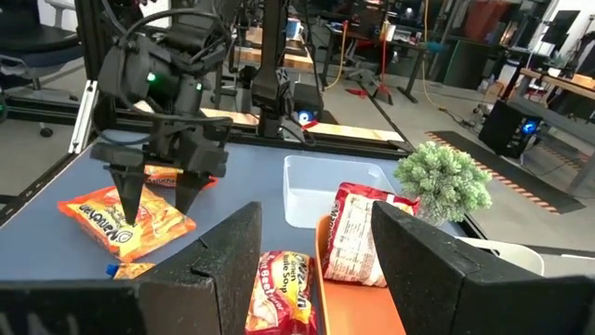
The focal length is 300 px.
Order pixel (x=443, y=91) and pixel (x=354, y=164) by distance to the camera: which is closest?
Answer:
pixel (x=354, y=164)
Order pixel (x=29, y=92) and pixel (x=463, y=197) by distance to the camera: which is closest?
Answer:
pixel (x=463, y=197)
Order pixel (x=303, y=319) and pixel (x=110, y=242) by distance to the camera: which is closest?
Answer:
pixel (x=303, y=319)
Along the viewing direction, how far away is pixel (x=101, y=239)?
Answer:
38.2 cm
